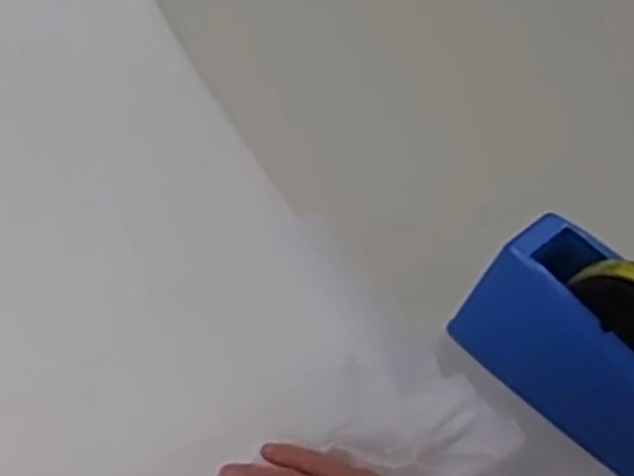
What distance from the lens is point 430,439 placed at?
0.567 m

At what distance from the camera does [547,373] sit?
61.6 centimetres

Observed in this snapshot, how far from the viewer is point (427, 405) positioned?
1.905 ft

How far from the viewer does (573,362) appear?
60.0 centimetres

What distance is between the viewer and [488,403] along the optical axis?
1.893 feet

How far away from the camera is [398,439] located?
0.573 meters

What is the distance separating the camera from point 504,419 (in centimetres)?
56.8

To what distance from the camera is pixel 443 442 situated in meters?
0.560

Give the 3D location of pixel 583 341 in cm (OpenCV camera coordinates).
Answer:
(16.5, 7.0, 59.1)

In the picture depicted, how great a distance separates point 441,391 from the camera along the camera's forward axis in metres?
0.585
